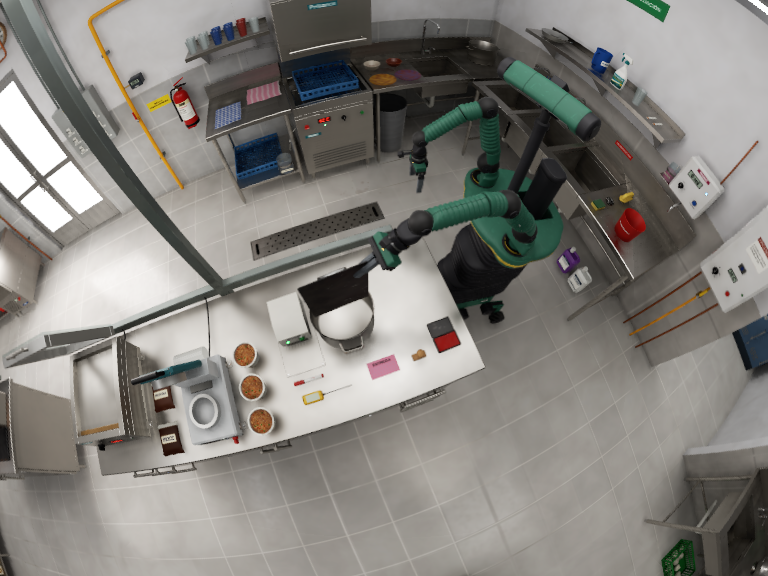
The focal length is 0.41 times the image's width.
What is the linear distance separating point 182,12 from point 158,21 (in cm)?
21.5

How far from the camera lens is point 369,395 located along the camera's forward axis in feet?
4.19

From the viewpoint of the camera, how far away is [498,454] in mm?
1934

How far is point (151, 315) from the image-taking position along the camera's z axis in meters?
1.34

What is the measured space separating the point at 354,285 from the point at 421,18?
292.9 cm

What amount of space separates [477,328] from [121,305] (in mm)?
3302

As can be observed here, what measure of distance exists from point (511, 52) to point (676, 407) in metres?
3.92

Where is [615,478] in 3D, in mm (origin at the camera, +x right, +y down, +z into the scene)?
(1872, 1541, 1765)

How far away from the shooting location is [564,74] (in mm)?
2060

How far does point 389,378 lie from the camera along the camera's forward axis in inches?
51.47

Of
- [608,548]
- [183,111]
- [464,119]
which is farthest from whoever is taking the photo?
[183,111]

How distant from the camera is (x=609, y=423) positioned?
1.97 metres

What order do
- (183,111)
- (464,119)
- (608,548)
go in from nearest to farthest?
(464,119) → (608,548) → (183,111)

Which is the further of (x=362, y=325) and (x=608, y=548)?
(x=608, y=548)

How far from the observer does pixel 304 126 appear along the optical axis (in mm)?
2324

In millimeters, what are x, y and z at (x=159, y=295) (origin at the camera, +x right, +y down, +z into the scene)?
(-2077, 69, 2440)

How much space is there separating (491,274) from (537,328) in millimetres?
999

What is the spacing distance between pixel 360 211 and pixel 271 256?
88.3 cm

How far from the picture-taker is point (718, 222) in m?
1.24

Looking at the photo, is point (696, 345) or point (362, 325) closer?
point (362, 325)

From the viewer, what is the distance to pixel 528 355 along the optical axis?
2241 millimetres

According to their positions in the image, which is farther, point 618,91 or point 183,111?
point 183,111

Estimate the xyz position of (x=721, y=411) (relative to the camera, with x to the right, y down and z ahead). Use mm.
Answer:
(3691, 1351, 1861)
